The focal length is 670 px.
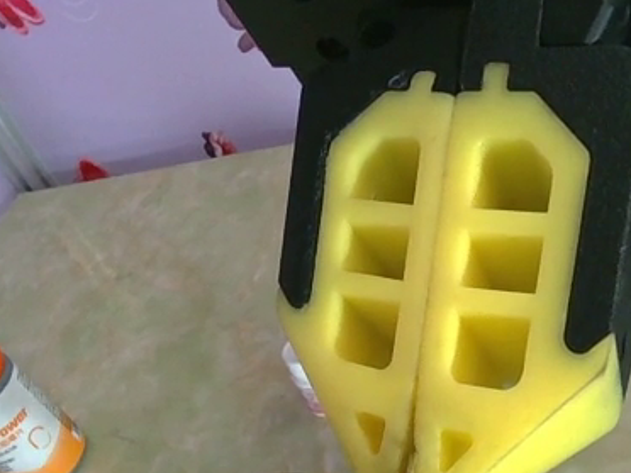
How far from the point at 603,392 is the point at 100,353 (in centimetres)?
50.9

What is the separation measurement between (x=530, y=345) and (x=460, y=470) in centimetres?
2.0

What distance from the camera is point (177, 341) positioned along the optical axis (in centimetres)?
52.6

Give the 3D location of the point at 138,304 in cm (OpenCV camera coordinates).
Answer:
(-14.8, 5.8, 58.2)

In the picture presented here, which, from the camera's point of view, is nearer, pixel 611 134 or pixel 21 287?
pixel 611 134

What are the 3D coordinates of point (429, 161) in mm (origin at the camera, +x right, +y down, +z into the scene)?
(17, -11, 97)

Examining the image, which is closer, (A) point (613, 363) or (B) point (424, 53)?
(A) point (613, 363)

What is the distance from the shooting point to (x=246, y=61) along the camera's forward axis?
735mm

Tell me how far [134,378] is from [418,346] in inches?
17.63

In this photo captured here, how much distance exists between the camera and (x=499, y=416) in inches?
3.38

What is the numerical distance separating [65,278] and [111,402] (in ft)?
0.646

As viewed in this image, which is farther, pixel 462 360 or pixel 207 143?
pixel 207 143

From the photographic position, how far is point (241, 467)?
0.408 metres

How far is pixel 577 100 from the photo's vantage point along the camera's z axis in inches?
3.42

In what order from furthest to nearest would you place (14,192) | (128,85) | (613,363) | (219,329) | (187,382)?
(14,192)
(128,85)
(219,329)
(187,382)
(613,363)

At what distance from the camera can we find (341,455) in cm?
39.0

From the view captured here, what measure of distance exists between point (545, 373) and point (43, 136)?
0.851 metres

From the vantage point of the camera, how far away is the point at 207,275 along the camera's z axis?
1.904 ft

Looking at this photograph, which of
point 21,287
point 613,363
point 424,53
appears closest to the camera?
point 613,363

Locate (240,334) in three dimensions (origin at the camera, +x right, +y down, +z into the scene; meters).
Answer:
(-0.056, 0.074, 0.507)

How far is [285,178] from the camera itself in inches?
26.33

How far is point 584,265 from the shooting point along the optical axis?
0.083 m
